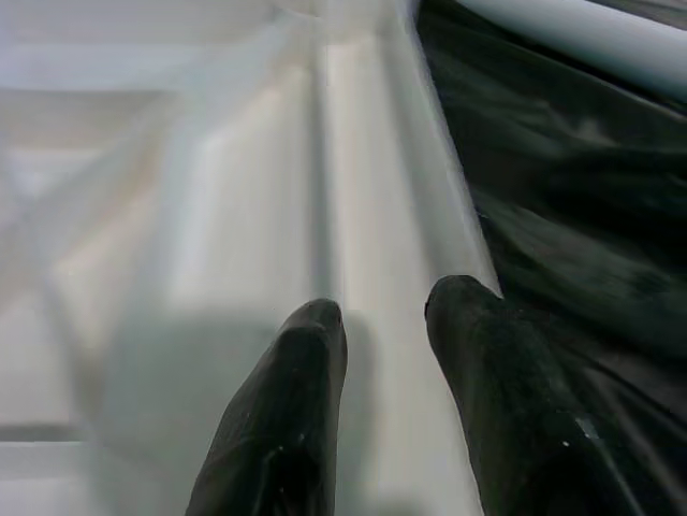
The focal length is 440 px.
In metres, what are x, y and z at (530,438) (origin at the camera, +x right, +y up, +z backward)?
(0.024, -0.023, -0.056)

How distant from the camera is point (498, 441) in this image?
0.200 feet

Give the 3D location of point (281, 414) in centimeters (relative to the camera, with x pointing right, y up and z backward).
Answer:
(-0.9, -2.2, -6.1)

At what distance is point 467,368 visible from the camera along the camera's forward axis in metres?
0.073

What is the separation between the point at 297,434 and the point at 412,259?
9.0 cm

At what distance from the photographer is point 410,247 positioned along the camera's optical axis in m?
0.145

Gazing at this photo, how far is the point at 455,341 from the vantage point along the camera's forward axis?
7.9 centimetres

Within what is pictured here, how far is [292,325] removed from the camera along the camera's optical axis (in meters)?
0.083

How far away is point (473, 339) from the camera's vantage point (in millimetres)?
73

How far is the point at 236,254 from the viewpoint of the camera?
0.485 feet

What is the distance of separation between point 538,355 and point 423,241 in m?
0.083

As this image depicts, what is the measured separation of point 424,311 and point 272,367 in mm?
59

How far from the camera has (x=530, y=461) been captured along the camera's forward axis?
5.6 centimetres

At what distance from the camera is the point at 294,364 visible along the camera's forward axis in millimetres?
69

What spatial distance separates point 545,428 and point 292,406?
3.4cm

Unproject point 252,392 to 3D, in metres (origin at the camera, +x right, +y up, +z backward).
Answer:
(-0.014, -0.020, -0.066)
